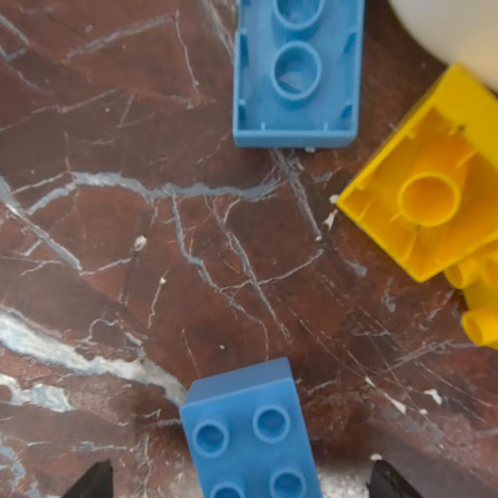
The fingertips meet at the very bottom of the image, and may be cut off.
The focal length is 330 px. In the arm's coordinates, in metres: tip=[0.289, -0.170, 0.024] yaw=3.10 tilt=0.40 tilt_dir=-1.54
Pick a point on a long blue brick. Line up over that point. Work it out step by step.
Long blue brick: at (260, 475)
Spot straight below the gripper: (238, 480)
Error right in the picture: about 0.006 m
Error up in the picture: about 0.006 m
Picture right, in the arm's axes = (cos(yaw), sin(yaw)) = (cos(3.10), sin(3.10)) = (-0.999, 0.042)
Picture up, in the arm's axes = (-sin(yaw), cos(yaw)) = (-0.042, -0.999)
Move = error right * picture right + error up * picture up = 0.006 * (-0.999, 0.042) + 0.006 * (-0.042, -0.999) = (-0.006, -0.006) m
Goal = tip + move = (0.289, -0.170) + (-0.006, -0.006) = (0.283, -0.176) m
Distance to move = sqrt((-0.006)^2 + (-0.006)^2) = 0.008 m
Lined up before the move (within 0.02 m)? 0.008 < 0.02, so yes
